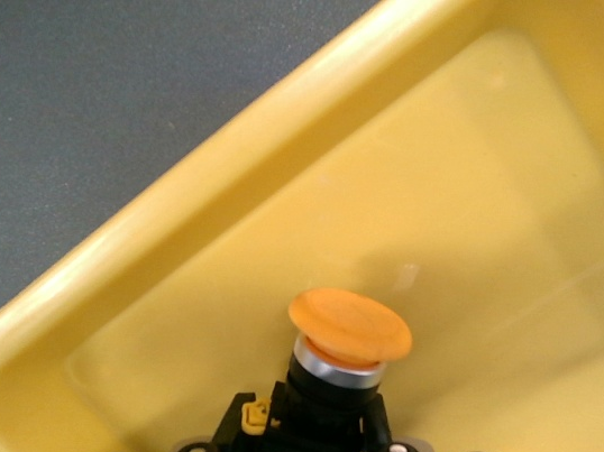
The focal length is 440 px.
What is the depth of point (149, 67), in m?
0.15
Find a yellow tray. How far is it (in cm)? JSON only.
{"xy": [467, 165], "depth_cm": 15.8}
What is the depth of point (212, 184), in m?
0.13
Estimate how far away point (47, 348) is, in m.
0.16
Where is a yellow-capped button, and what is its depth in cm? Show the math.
Position in the image: (350, 330)
Edge pixels: (289, 310), (410, 348)
Apparent span = √((410 − 289)² + (348 − 310)²) = 127 px
True span ≈ 3.8 cm
Depth = focal length × true span / apparent span = 440 × 3.8 / 127 = 13.2 cm
